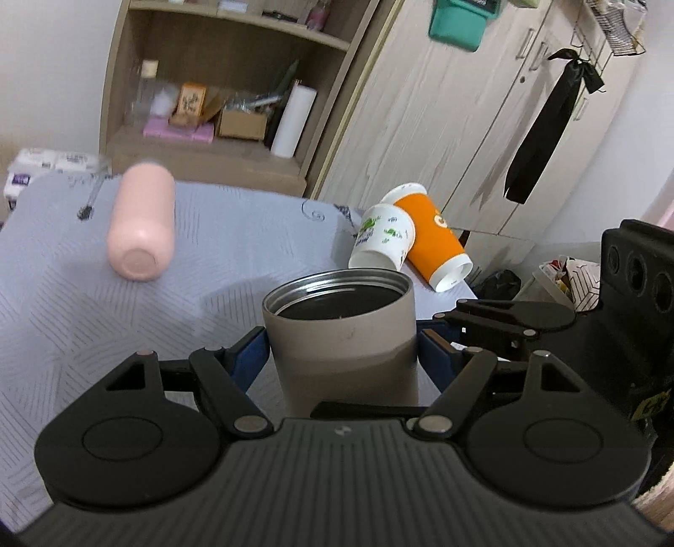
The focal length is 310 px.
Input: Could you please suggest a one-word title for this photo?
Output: Grasp
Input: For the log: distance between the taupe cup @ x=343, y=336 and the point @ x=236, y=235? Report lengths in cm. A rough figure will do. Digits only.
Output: 24
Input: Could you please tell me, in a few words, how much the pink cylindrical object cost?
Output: Can't tell from the photo.
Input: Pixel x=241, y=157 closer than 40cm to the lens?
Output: no
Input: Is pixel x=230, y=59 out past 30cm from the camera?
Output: yes
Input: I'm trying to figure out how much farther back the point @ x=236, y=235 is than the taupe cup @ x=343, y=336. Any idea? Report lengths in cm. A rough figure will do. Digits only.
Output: 21
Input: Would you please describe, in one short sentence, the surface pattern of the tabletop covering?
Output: It has a pattern of fine lines running in different directions.
